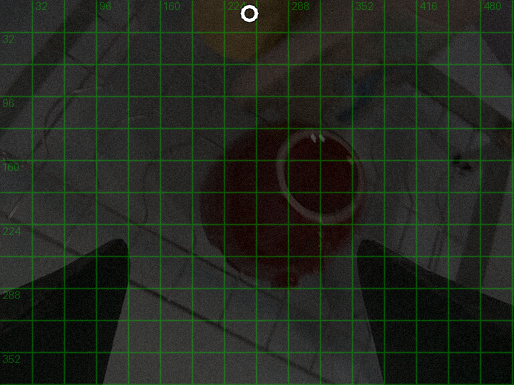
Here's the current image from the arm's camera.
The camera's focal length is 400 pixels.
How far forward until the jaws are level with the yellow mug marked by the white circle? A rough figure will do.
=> around 194 mm
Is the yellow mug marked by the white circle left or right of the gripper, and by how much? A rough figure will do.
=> right 5 mm
